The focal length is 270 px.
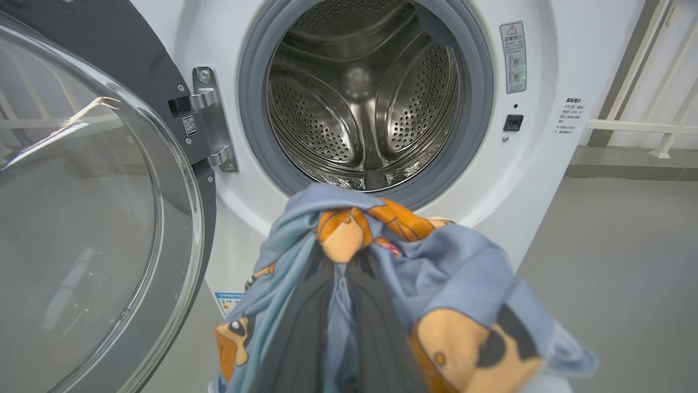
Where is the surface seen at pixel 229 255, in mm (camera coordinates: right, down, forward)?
(-193, 105, 435)

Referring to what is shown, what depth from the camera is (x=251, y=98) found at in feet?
1.062

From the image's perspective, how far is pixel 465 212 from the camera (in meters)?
0.412

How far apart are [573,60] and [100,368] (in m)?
0.542

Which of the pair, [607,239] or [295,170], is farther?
[607,239]

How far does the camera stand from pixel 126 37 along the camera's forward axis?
206 millimetres

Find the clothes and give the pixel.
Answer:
(452, 262)

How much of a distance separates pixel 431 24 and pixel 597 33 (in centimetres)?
18.0

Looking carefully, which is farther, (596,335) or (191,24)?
(596,335)

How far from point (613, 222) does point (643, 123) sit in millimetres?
710

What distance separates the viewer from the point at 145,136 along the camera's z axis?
192mm

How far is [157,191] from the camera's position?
0.238 metres

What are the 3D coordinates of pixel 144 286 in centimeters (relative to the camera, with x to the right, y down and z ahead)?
(-19.9, 9.4, 25.5)

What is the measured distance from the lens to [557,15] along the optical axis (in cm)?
26.4

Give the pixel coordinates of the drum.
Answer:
(362, 103)

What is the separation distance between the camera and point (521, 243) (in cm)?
42.8

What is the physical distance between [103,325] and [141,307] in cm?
3.0

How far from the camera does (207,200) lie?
0.323m

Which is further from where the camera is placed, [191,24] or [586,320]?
[586,320]
